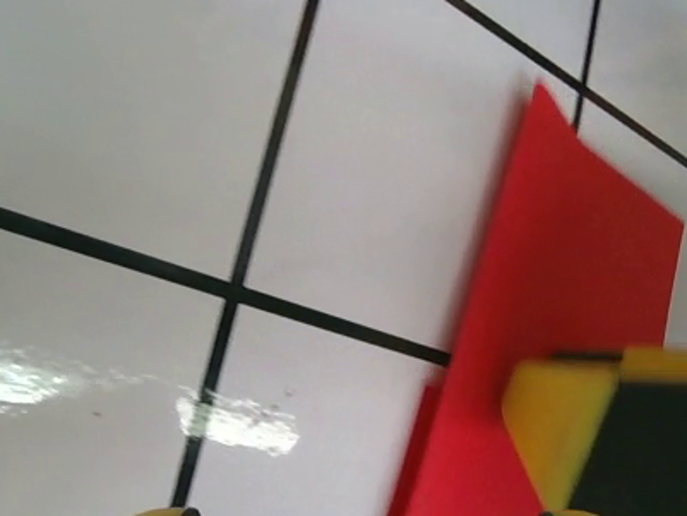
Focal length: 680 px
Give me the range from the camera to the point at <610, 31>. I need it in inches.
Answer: Approx. 9.3 inches
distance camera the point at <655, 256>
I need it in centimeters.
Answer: Approx. 24.2 centimeters
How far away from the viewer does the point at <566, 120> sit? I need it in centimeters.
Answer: Approx. 21.9 centimeters
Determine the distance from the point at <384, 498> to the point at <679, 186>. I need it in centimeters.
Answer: Approx. 16.7 centimeters
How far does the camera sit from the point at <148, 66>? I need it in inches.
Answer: Approx. 5.8 inches
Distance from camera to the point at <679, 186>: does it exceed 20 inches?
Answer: No
